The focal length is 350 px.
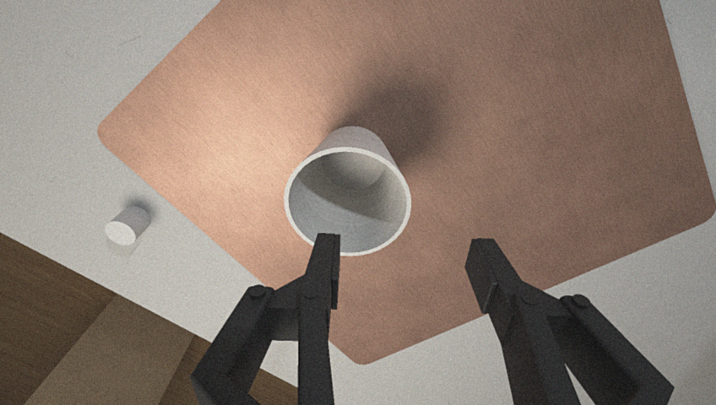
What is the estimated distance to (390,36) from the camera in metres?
0.252

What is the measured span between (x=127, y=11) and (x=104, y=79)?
5.8 cm

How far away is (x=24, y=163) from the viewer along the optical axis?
318mm

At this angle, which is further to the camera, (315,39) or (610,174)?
(610,174)

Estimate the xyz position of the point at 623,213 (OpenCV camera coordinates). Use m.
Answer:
(0.240, 0.010, 0.320)

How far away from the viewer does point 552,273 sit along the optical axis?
35.9 centimetres

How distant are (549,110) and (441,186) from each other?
101 mm

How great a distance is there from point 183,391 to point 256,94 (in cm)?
238.7

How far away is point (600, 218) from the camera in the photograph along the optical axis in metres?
0.323

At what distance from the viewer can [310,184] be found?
277 mm

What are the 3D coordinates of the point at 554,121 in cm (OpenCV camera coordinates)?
(15.5, -6.4, 27.9)

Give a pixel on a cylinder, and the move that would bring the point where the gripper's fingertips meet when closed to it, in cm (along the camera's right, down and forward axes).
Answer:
[127,225], offset (-22.4, 0.3, 18.4)

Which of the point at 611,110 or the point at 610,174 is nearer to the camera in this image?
the point at 611,110

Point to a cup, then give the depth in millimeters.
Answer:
(349,192), 309 millimeters

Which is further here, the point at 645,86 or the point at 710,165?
the point at 710,165

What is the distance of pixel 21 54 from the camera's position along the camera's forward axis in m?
0.269

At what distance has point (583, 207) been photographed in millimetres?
318

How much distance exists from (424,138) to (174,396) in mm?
2489

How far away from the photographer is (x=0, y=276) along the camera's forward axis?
165.6cm
